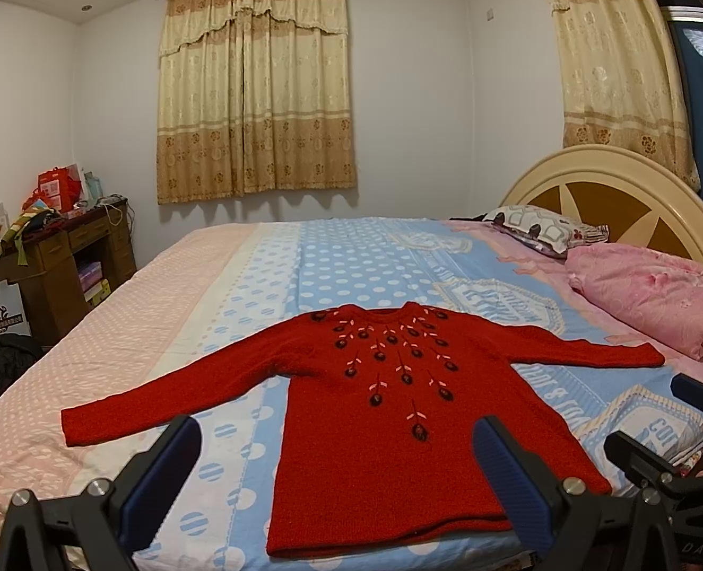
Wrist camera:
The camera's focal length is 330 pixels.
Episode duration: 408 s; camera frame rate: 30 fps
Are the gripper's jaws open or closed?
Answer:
Open
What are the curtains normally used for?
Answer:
Covering windows and blocking light
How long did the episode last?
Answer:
The episode lasted 408 s.
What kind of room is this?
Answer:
A bedroom
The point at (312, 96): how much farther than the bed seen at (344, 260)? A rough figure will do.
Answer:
1.0 m
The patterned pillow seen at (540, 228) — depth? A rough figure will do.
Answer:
1.2 m
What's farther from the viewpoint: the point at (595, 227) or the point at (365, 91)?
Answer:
the point at (365, 91)
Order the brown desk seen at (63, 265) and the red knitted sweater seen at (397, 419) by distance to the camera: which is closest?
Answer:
the red knitted sweater
